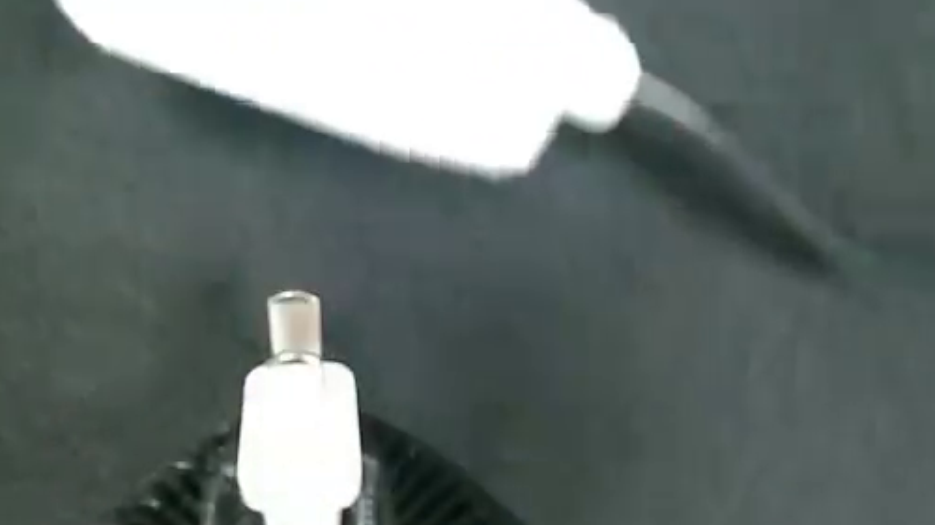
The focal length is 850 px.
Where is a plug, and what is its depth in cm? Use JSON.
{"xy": [296, 436], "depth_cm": 11.3}
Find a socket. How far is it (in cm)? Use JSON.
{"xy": [345, 36], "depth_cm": 9.2}
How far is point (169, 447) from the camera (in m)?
0.143
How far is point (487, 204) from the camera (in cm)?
12.3
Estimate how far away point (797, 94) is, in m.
0.115
